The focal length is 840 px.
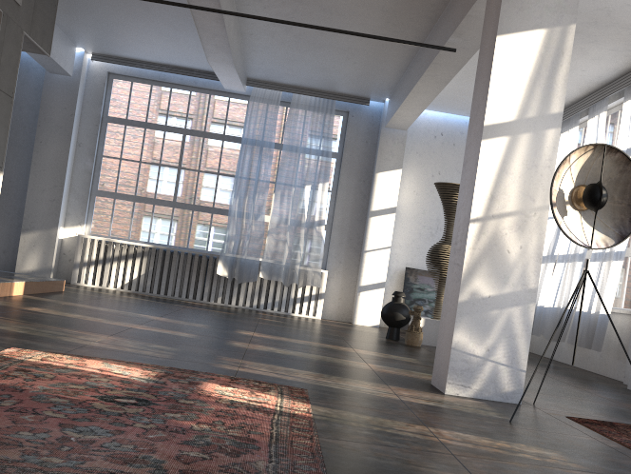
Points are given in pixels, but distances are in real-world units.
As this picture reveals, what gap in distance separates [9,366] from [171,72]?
1093cm

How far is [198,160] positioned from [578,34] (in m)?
7.39

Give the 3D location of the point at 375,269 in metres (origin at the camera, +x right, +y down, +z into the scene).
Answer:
(1.06, 0.58, 14.74)

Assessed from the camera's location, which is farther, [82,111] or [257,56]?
[82,111]

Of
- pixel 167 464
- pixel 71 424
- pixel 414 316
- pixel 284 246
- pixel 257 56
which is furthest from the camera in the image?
pixel 284 246

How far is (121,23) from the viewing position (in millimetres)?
12559

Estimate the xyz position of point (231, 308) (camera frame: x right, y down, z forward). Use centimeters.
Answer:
(-139, 119, 1394)

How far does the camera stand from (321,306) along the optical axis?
579 inches

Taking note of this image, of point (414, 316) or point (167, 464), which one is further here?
point (414, 316)

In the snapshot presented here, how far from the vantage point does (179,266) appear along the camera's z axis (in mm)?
14632

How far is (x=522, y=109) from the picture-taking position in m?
6.27

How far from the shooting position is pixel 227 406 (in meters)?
4.23

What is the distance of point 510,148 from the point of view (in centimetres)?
626

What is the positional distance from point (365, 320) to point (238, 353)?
25.9 ft

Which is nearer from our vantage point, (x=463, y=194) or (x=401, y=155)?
(x=463, y=194)

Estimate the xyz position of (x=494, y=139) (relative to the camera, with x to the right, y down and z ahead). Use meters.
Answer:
(1.34, -0.73, 6.26)

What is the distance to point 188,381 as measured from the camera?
192 inches

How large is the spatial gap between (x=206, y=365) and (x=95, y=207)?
31.6 ft

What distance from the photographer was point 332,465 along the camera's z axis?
325cm

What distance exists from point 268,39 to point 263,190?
3407 millimetres

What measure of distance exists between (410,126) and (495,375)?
8.57 meters

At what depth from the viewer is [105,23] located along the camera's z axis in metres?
12.7

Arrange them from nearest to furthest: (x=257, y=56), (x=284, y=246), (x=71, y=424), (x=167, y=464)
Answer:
(x=167, y=464) → (x=71, y=424) → (x=257, y=56) → (x=284, y=246)
